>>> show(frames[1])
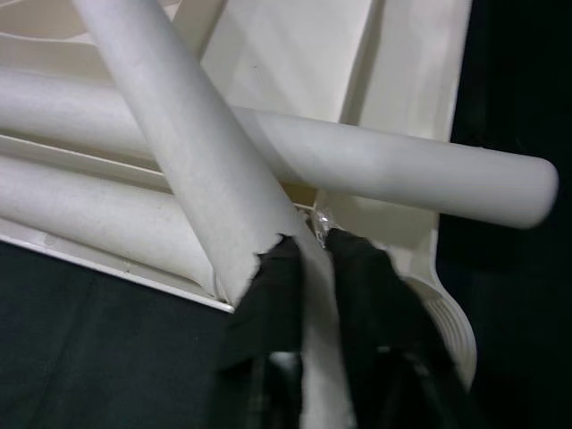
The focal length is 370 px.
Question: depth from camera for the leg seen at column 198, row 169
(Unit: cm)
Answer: 13.0

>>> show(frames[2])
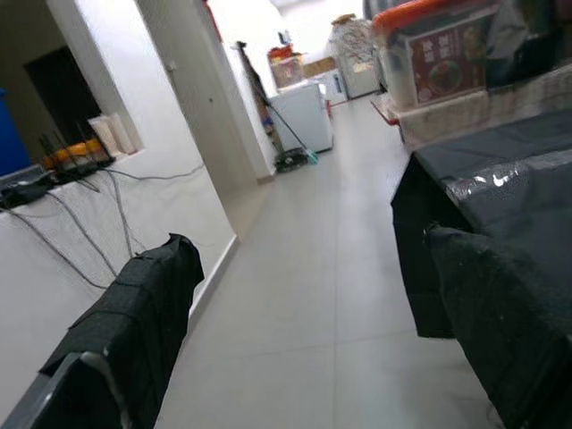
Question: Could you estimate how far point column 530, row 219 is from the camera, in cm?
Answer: 37.5

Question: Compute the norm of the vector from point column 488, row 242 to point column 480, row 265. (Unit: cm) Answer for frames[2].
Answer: 0.6

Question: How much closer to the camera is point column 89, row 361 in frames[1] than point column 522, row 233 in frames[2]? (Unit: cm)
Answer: 17.4

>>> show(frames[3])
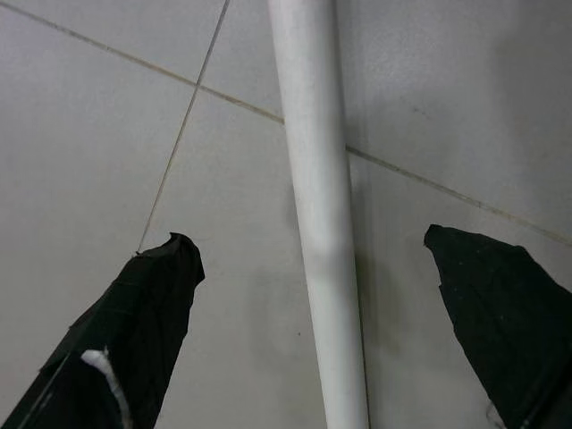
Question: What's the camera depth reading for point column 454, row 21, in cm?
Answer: 17.9

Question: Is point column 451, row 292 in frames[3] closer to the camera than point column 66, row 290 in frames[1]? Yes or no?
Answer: yes

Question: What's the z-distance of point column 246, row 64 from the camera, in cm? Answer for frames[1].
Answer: 23.0

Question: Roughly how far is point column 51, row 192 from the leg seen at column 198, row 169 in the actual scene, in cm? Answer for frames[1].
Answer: 9.9

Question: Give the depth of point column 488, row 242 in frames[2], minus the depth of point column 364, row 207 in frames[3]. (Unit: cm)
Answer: -12.1

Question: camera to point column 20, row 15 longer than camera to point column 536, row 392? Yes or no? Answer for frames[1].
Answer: yes

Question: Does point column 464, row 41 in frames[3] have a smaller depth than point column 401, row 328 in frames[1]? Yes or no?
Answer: no

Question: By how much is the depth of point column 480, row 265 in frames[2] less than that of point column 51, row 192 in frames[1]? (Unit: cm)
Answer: 10.0

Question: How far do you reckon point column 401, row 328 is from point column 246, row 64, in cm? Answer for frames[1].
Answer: 20.7

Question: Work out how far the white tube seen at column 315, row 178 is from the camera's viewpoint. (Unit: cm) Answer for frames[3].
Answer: 17.1

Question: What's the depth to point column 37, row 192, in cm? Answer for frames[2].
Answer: 106.3

